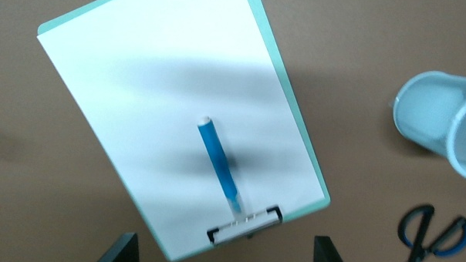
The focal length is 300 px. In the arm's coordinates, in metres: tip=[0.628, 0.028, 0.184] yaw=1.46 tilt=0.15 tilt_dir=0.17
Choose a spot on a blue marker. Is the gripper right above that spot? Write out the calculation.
Blue marker: at (206, 127)
Spot straight below the gripper: (230, 145)
Error right in the image: about -0.026 m
Error up in the image: about 0.025 m
Image right, in the arm's axes = (cos(yaw), sin(yaw)) = (cos(1.46), sin(1.46)) = (0.111, 0.994)
Image up, in the arm's axes = (-sin(yaw), cos(yaw)) = (-0.994, 0.111)
Move = error right * image right + error up * image up = -0.026 * (0.111, 0.994) + 0.025 * (-0.994, 0.111) = (-0.028, -0.023) m
Goal = tip + move = (0.628, 0.028) + (-0.028, -0.023) = (0.600, 0.005) m
Length of the move = sqrt((-0.028)^2 + (-0.023)^2) = 0.036 m
Lined up (within 0.02 m)? 0.036 >= 0.02, so no
